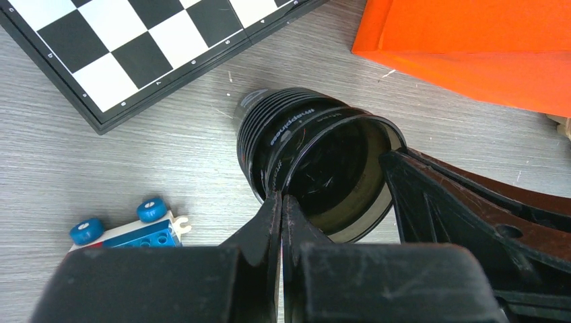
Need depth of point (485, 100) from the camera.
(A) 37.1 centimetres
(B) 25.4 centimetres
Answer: A
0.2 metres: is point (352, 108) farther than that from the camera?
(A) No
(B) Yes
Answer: A
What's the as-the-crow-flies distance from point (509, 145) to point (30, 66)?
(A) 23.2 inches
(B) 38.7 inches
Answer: A
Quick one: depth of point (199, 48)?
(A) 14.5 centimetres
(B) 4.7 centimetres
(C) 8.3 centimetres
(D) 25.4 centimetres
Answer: D
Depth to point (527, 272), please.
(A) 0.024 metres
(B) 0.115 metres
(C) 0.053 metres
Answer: B
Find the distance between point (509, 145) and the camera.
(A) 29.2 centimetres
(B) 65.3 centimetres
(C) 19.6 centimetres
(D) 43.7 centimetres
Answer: D
